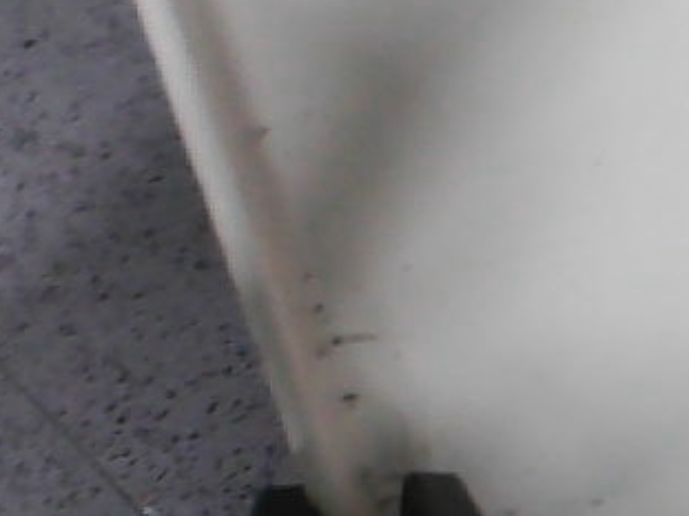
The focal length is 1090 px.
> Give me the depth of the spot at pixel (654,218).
13.2 cm
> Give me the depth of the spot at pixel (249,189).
12.9 cm
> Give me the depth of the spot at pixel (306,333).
12.9 cm
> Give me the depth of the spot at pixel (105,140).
27.3 cm
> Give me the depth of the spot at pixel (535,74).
13.1 cm
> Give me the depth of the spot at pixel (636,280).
13.2 cm
